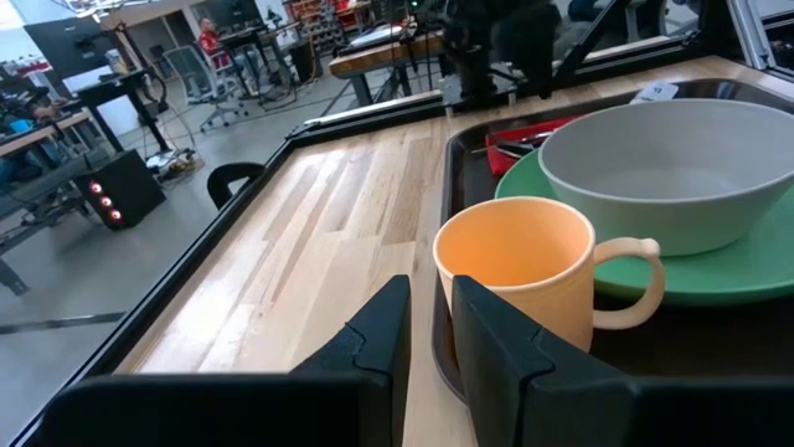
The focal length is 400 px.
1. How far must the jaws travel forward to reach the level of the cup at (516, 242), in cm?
13.9 centimeters.
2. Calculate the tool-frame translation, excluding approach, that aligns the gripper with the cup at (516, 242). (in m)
0.063 meters right and 0.040 meters down.
